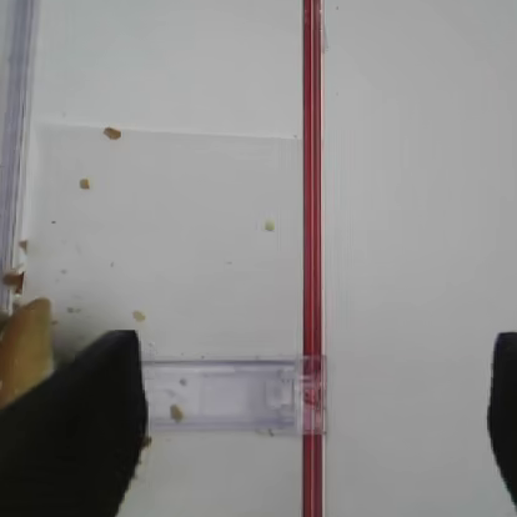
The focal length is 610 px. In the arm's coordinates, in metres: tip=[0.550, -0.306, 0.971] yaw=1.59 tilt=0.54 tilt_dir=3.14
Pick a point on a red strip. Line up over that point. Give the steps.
Red strip: pixel (312, 8)
Spot straight below the gripper: (308, 336)
Error right in the image ≈ 0.002 m
Error up in the image ≈ 0.189 m
Image right, in the arm's axes = (cos(yaw), sin(yaw)) = (cos(1.59), sin(1.59)) = (-0.019, 1.000)
Image up, in the arm's axes = (-sin(yaw), cos(yaw)) = (-1.000, -0.019)
Move = error right · image right + error up · image up = 0.002 · (-0.019, 1.000) + 0.189 · (-1.000, -0.019) = (-0.189, -0.002) m
New position = tip + move = (0.550, -0.306) + (-0.189, -0.002) = (0.361, -0.308) m
Distance to move = √((-0.189)² + (-0.002)²) = 0.189 m
Lined up to begin with (within 0.02 m)? 0.189 ≥ 0.02, so no
